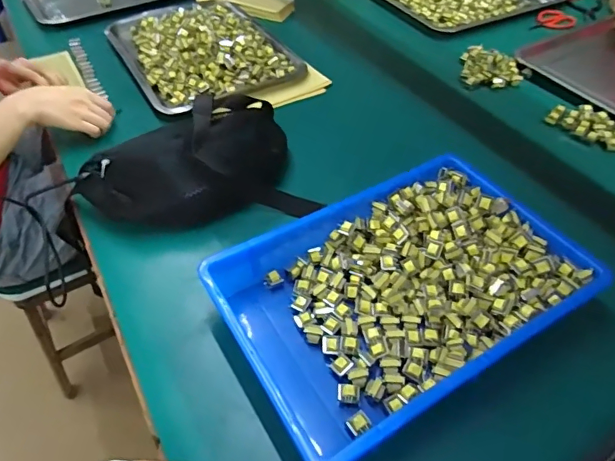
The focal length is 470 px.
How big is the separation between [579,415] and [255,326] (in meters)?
0.320

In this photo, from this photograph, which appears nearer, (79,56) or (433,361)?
(433,361)

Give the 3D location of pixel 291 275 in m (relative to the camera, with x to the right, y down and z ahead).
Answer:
(-0.018, 0.052, 0.545)

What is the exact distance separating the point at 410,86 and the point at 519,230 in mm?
435

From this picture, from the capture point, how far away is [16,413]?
1.253m

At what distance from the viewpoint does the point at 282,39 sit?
3.205ft

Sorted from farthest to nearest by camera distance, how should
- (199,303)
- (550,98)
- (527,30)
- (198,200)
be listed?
(527,30) → (550,98) → (198,200) → (199,303)

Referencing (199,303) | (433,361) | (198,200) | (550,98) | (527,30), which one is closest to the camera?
(433,361)

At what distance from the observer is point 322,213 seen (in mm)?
555

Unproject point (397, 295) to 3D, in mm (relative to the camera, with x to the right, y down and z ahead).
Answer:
(96, 69, 504)

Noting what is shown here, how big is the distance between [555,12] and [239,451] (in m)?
1.095

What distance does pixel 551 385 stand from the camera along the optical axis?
452 mm

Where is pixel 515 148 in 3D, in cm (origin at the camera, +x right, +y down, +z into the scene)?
(35.6, -14.1, 81.0)

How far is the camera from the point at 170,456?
1.434 ft

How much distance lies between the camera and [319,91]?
84.0 cm

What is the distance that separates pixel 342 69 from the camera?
36.54 inches

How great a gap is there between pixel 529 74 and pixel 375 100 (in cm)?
27.8

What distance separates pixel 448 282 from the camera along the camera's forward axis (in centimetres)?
51.7

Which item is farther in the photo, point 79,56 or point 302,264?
point 79,56

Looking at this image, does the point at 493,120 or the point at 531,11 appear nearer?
the point at 493,120

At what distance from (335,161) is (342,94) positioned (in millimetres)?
131

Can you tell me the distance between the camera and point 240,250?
1.667 feet

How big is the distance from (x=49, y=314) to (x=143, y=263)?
0.965 m
